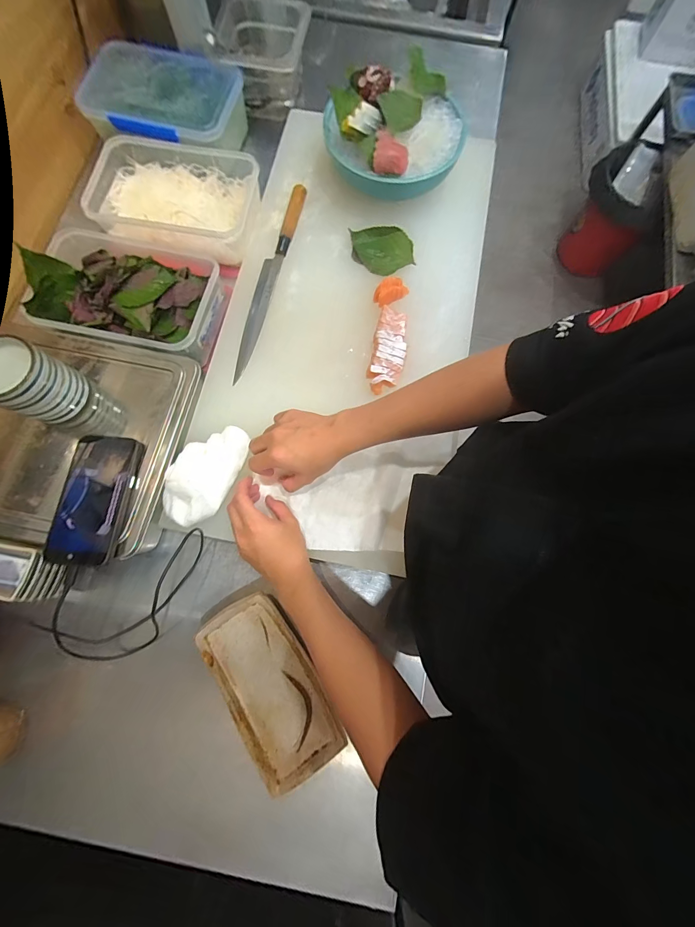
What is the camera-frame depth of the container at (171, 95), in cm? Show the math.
Edges: (75, 95), (246, 112)
Physical size parallel to the image plane ≈ 31.2 cm
Size in pixels = √((246 - 75)² + (112 - 95)²) = 172 px
Focal length ≈ 330 px
Distance from the camera = focal length · physical size / size in pixels = 330 · 31.2 / 172 = 59.9 cm
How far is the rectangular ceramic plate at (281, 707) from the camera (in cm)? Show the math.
Edges: (227, 605), (312, 776)
Physical size parallel to the image plane ≈ 24.4 cm
Size in pixels = √((312 - 227)² + (776 - 605)²) = 191 px
Distance from the camera = focal length · physical size / size in pixels = 330 · 24.4 / 191 = 42.2 cm
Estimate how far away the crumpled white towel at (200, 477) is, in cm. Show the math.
Edges: (232, 426), (176, 525)
Physical size parallel to the image plane ≈ 15.2 cm
Size in pixels = √((232 - 176)² + (525 - 426)²) = 114 px
Distance from the camera = focal length · physical size / size in pixels = 330 · 15.2 / 114 = 44.0 cm
